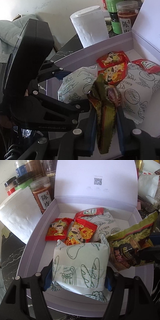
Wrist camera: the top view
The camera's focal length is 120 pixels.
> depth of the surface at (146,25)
19.1 cm.
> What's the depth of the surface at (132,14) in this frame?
23.1 cm.
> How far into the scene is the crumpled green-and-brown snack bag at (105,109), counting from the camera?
8.7 cm.
